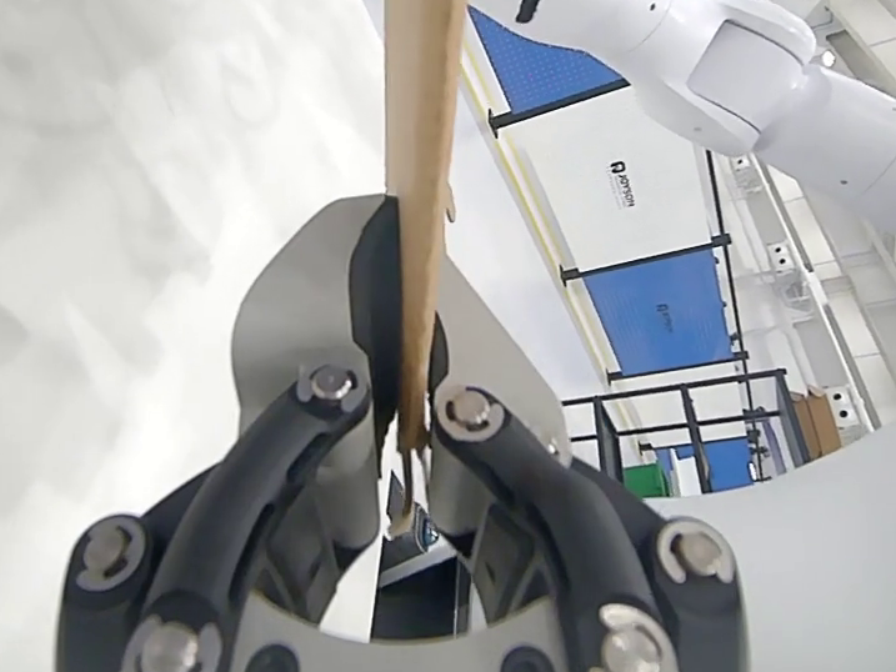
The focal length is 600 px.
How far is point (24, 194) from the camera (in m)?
0.227
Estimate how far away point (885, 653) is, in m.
0.328
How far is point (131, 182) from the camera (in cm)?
27.9
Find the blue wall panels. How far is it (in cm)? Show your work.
Pixel: (652, 324)
Opposite edges: (603, 327), (725, 300)
Apparent size = √((725 − 603)² + (327 − 300)²) = 125 px
Real size ≈ 77.5 cm
Distance from the camera = focal length × real size / apparent size = 600 × 77.5 / 125 = 372.0 cm
